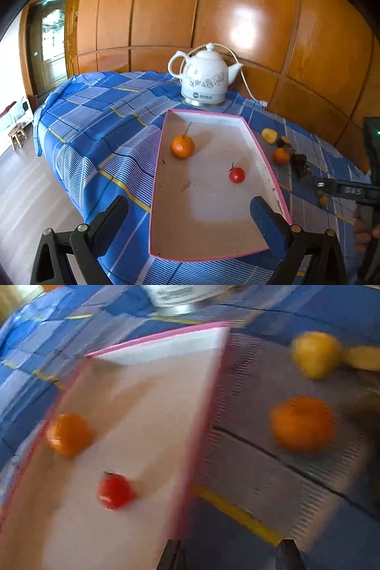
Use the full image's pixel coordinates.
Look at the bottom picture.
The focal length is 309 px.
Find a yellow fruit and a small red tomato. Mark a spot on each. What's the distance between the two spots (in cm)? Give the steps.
Yellow fruit: pixel (315, 354), depth: about 23.0 cm
Small red tomato: pixel (114, 491), depth: about 20.9 cm
Offset across the image: about 18.5 cm
Depth offset = 23.0 - 20.9 = 2.1 cm
Distance = sqrt(offset across the image^2 + depth offset^2) = sqrt(18.5^2 + 2.1^2) = 18.6 cm
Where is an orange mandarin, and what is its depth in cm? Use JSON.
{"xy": [69, 434], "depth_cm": 26.0}
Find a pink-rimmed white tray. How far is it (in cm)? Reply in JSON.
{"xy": [206, 411], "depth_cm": 22.1}
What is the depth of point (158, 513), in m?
0.212
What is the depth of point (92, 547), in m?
0.214
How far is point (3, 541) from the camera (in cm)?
22.6
